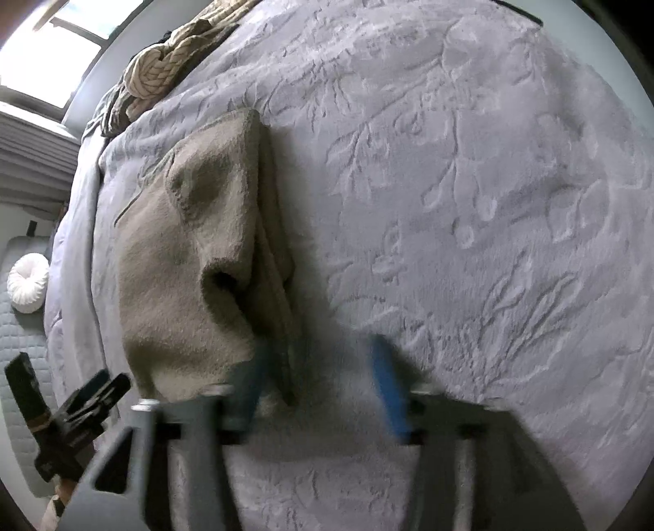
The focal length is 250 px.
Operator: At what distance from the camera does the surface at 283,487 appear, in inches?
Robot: 5.8 inches
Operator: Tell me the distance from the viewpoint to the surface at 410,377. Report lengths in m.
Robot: 0.086 metres
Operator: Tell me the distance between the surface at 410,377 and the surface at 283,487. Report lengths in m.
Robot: 0.157 metres
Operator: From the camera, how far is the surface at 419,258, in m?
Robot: 0.126 metres
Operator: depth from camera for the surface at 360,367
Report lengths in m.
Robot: 0.135 metres
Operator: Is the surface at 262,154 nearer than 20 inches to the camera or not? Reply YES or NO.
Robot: YES
